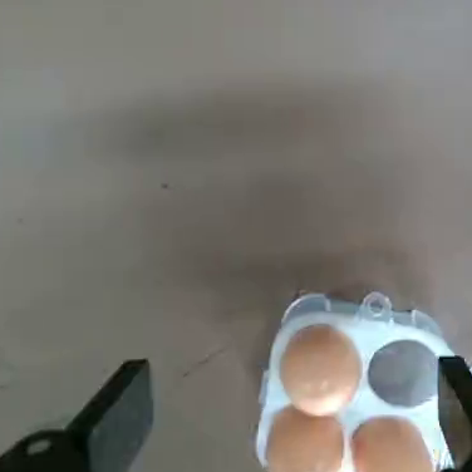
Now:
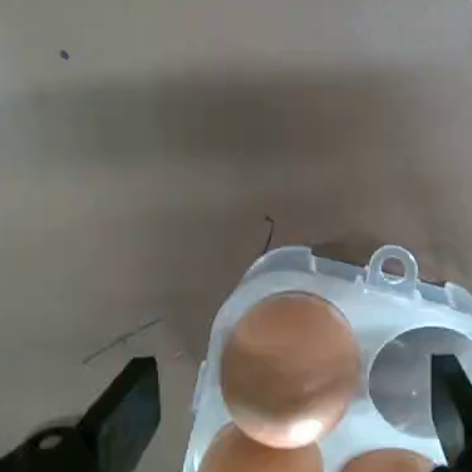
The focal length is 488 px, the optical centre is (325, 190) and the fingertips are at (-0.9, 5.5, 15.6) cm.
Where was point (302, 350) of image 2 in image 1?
[325, 359]
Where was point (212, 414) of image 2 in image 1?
[277, 401]
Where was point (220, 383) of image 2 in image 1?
[281, 382]
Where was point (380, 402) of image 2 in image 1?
[376, 388]
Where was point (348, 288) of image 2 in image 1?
[351, 320]
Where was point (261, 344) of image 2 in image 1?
[303, 357]
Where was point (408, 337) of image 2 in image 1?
[388, 347]
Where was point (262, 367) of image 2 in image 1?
[305, 370]
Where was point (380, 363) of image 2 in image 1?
[373, 364]
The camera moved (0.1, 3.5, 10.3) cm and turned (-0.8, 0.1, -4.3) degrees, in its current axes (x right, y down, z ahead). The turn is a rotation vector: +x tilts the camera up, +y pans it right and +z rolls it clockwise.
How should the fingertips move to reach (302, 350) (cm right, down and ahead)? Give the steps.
Same point in image 1: (325, 359)
Lens distortion: small, but the point shifts too little to triangulate reliably
Depth ≈ 13.9 cm
Right of the camera = (x − centre x) × depth ÷ focal length = (302 − 325) × 13.9 ÷ 488 = -0.7 cm
Down from the camera = (y − centre y) × depth ÷ focal length = (350 − 190) × 13.9 ÷ 488 = 4.6 cm
Offset = (right, down, depth) − fingertips = (-0.7, 4.6, 13.9) − (-0.9, 5.5, 15.6) = (0.2, -0.9, -1.7) cm
Would the fingertips close on that exact spot? maybe
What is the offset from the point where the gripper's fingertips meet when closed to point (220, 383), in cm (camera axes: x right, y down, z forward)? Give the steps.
Same point in image 1: (281, 382)
Lens distortion: small
Without the rotation = (281, 382) rotated by (0.8, -0.1, 4.3) degrees = (266, 370)
Parallax in x = 266 − 220 = 46 px
Pixels from centre = 266 − 325 = -59 px
Depth = (focal length × move right − pixels from centre × move ahead) ÷ parallax = (488 × 0.1 − (-59) × 10.3) ÷ 46 = (48.8 − (-607.7)) ÷ 46 = 656.5 ÷ 46 = 14.3 cm
Right of the camera = (x − centre x) × depth ÷ focal length = (220 − 325) × 14.3 ÷ 488 = -3.1 cm
Down from the camera = (y − centre y) × depth ÷ focal length = (383 − 190) × 14.3 ÷ 488 = 5.7 cm
Offset = (right, down, depth) − fingertips = (-3.1, 5.7, 14.3) − (-0.9, 5.5, 15.6) = (-2.2, 0.2, -1.3) cm
Would the fingertips close on that exact spot? maybe
